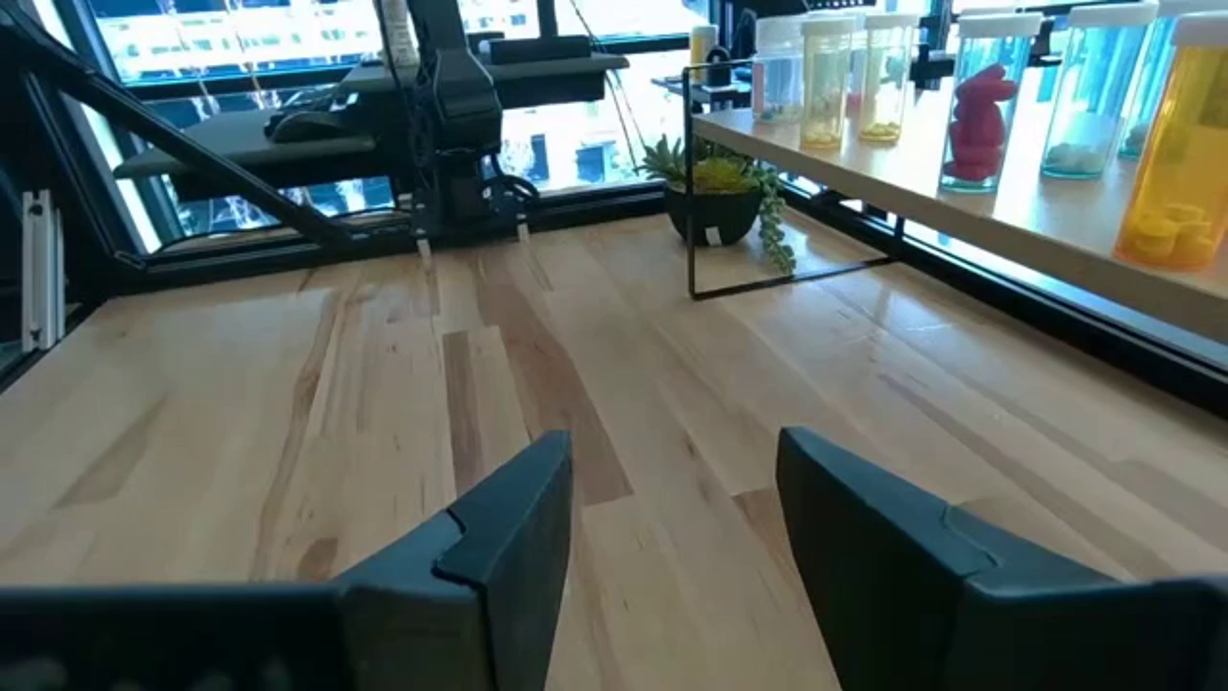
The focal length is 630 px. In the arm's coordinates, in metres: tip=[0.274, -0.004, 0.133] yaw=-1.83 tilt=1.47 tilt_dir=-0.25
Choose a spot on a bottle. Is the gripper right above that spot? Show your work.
Bottle: at (1171, 237)
Spot straight below the gripper: below the picture
Error right in the picture: about 0.138 m
Error up in the picture: about 0.075 m
Picture right, in the arm's axes = (cos(yaw), sin(yaw)) = (cos(-1.83), sin(-1.83)) = (-0.256, -0.967)
Picture up, in the arm's axes = (-sin(yaw), cos(yaw)) = (0.967, -0.256)
Move = error right * picture right + error up * picture up = 0.138 * (-0.256, -0.967) + 0.075 * (0.967, -0.256) = (0.037, -0.153) m
Target = tip + move = (0.274, -0.004) + (0.037, -0.153) = (0.311, -0.157) m
Distance to move = sqrt(0.037^2 + (-0.153)^2) = 0.157 m
Lined up (within 0.02 m)? 0.157 >= 0.02, so no
